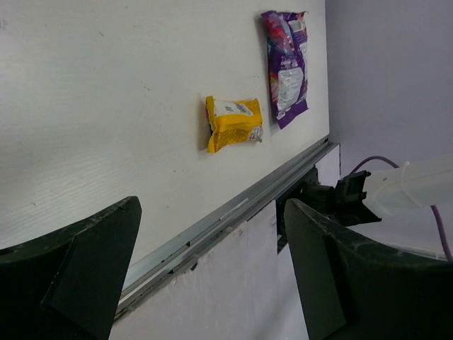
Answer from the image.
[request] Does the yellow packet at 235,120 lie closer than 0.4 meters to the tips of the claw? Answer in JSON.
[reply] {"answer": true}
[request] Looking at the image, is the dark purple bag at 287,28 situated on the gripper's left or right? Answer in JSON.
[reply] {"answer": "right"}
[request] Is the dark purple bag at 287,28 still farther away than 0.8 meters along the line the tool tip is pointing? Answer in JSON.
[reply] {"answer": false}
